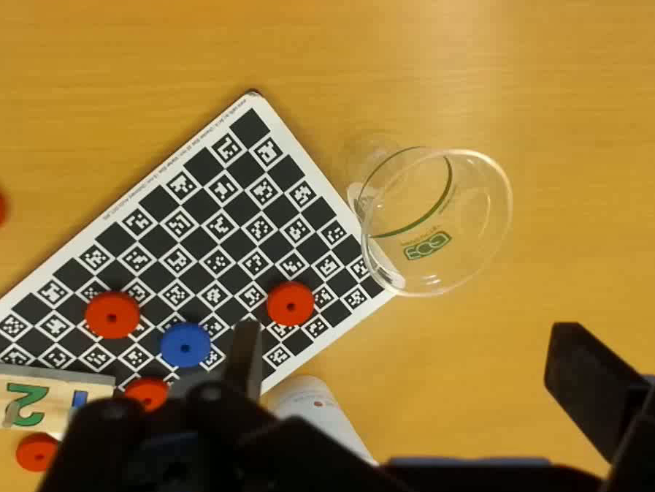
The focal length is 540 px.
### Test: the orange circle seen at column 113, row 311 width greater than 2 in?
no

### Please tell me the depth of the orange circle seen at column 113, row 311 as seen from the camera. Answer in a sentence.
In camera coordinates, the orange circle seen at column 113, row 311 has a depth of 15.0 in.

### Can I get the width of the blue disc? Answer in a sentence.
The blue disc measures 1.5 in across.

